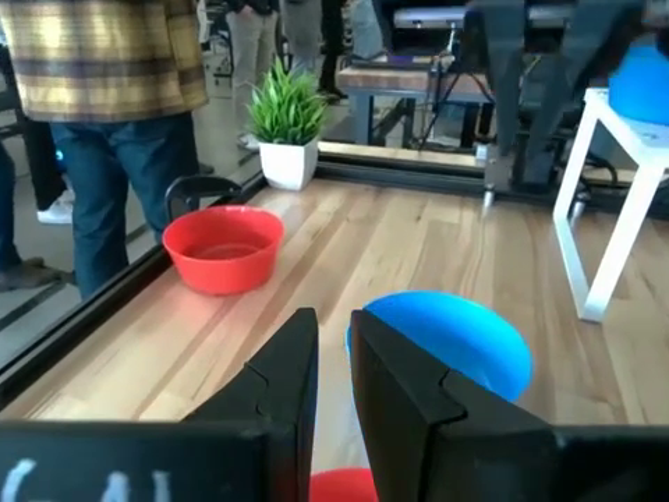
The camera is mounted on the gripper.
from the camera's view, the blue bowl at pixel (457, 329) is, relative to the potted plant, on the right.
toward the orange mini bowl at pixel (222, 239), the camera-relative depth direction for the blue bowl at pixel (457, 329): farther
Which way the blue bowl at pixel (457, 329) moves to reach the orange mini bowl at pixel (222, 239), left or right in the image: left.
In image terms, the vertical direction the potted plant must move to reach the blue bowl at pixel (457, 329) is down.
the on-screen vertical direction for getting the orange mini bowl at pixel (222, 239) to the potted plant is up
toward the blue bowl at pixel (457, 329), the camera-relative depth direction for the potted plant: closer
